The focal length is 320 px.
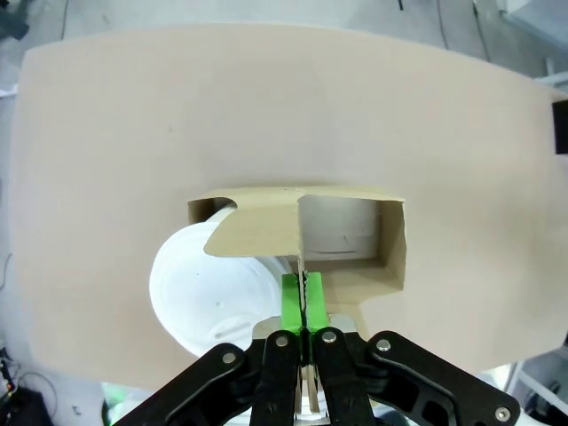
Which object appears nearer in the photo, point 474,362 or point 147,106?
point 147,106

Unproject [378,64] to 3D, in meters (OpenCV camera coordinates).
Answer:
(0.148, -0.239, 0.449)

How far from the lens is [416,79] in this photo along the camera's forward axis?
455mm

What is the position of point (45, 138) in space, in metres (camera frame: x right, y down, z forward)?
(-0.398, -0.133, 0.422)

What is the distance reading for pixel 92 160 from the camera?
43.3cm

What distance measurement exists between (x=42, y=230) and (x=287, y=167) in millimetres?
424

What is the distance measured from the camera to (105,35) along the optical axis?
16.24 inches

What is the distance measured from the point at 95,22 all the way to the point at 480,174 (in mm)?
1750

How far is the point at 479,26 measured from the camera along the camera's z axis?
1336 mm

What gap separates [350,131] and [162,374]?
0.494m

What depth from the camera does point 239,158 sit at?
1.475 feet

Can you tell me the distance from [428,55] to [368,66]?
116 mm

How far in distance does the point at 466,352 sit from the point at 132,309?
1.979 feet

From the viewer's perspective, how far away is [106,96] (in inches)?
16.73

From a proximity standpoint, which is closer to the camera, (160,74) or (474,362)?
(160,74)

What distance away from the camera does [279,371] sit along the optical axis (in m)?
0.095

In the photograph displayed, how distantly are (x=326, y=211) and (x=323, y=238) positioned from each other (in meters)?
0.039

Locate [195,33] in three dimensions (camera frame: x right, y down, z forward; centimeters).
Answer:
(-13.5, -28.3, 42.5)

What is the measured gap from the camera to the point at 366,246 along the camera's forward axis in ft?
1.551

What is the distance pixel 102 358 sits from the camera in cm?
46.1

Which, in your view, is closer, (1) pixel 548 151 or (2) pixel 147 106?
(2) pixel 147 106
